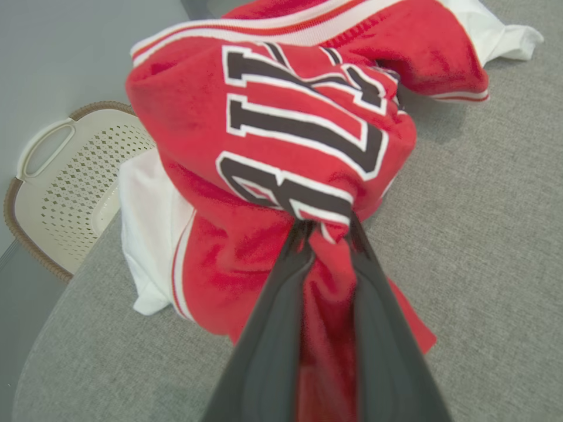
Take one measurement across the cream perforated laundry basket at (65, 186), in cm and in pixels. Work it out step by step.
Physical span ~ 27.1 cm
Edge pixels: (24, 247), (123, 103)
Span in pixels = sqrt((123 - 24)**2 + (247 - 103)**2) = 175 px
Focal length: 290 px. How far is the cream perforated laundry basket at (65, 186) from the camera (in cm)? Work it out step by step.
Depth = focal length * physical span / span in pixels = 290 * 27.1 / 175 = 44.9 cm
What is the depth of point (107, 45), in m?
0.44
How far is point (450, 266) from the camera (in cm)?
15.0
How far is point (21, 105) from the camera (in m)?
0.38
